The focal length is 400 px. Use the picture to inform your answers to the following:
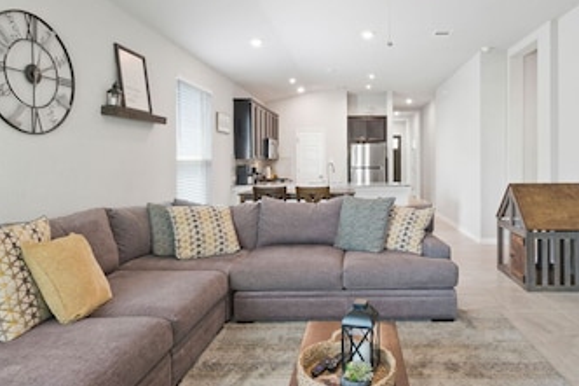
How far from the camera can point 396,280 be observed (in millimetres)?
3023

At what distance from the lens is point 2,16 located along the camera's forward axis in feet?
8.86

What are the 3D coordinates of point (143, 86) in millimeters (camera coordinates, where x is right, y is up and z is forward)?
(-1422, 1120, 4326)

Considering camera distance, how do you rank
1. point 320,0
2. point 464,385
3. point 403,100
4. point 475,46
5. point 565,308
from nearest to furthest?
point 464,385
point 565,308
point 320,0
point 475,46
point 403,100

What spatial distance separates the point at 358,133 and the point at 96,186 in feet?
21.3

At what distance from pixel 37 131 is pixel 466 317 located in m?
3.40

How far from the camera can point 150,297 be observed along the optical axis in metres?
2.51

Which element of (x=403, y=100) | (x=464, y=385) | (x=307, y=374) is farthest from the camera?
(x=403, y=100)

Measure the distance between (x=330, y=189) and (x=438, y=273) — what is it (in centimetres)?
356

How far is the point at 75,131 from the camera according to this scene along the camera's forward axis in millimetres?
3422

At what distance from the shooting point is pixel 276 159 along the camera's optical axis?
889cm

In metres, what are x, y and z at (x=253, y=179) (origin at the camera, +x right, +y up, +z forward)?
(-0.53, 0.29, 7.35)

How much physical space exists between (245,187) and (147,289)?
3.90 metres

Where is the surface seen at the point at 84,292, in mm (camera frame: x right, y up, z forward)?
(-1000, -488, 2315)

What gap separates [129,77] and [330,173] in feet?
17.9

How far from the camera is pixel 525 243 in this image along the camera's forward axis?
11.7ft

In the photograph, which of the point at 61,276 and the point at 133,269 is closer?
the point at 61,276

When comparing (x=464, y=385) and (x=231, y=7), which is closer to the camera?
(x=464, y=385)

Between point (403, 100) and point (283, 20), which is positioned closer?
point (283, 20)

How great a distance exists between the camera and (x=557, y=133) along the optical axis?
3994 millimetres

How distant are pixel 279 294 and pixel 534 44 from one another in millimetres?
4198

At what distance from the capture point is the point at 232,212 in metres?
3.87

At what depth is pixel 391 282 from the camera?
3.03m
